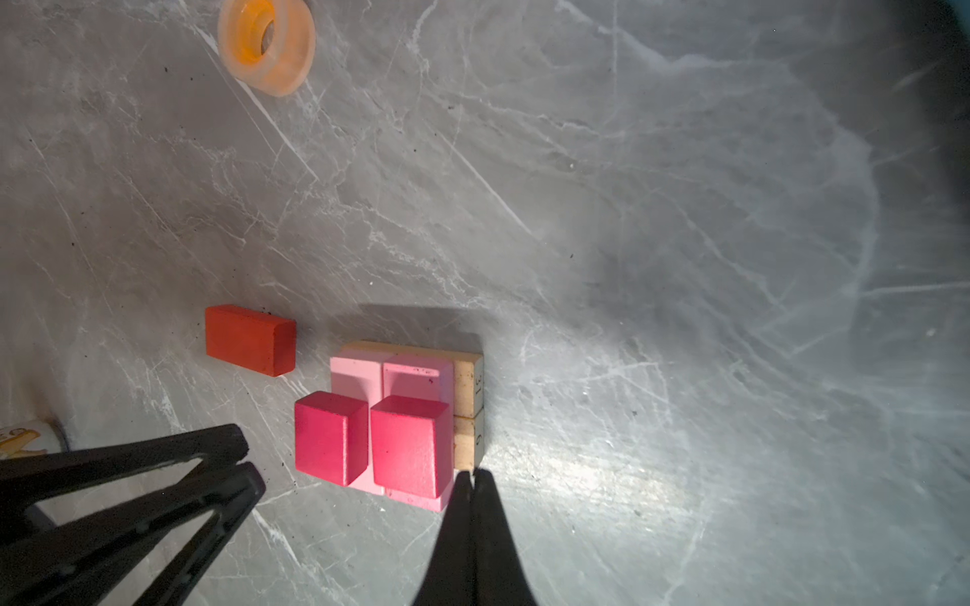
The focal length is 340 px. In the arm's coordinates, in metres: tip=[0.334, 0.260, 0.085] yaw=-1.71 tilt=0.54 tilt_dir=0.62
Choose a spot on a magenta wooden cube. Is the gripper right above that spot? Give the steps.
Magenta wooden cube: at (331, 419)
Going straight down, the gripper lands at: (528, 396)
Gap right in the image ≈ -0.074 m
Gap up in the image ≈ -0.003 m
Image right, in the arm's axes = (cos(yaw), sin(yaw)) = (cos(-1.71), sin(-1.71)) = (-0.139, -0.990)
Image up, in the arm's axes = (-sin(yaw), cos(yaw)) = (0.990, -0.139)
Move = gap right × image right + gap up × image up = -0.074 × (-0.139, -0.990) + (-0.003) × (0.990, -0.139) = (0.007, 0.074) m
Target = tip + move = (0.334, 0.260) + (0.007, 0.074) = (0.341, 0.334) m
Length of the move = √(0.007² + 0.074²) = 0.074 m
Lined up (within 0.02 m)? 0.074 ≥ 0.02, so no
